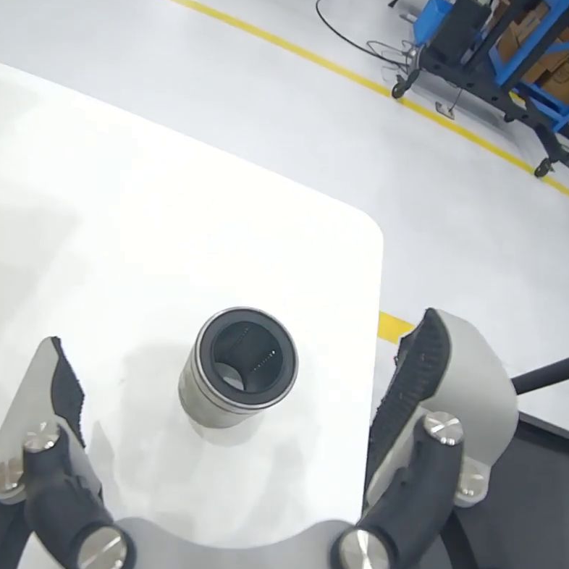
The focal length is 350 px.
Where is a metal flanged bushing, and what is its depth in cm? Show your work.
Pixel: (228, 394)
Opposite edges: (209, 319), (257, 412)
Span in the image = √((257 - 209)² + (412 - 319)²) = 105 px
Actual span ≈ 4.9 cm
Depth = focal length · actual span / span in the image = 350 · 4.9 / 105 = 16.3 cm
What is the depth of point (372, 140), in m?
1.565
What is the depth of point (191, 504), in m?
0.195
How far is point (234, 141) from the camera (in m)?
1.287
